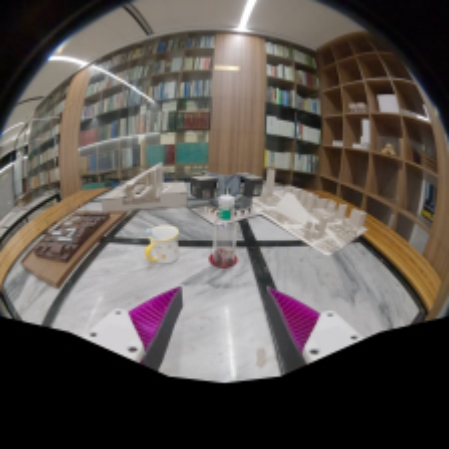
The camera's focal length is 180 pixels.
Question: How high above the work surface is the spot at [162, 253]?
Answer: It's 4 cm up.

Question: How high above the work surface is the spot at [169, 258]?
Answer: It's 2 cm up.

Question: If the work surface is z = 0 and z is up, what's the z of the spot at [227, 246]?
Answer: It's 8 cm up.

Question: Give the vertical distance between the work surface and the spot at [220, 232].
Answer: Its height is 12 cm.

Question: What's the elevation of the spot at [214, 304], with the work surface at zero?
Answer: It's 0 cm up.

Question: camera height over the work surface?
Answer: The camera is at 33 cm.

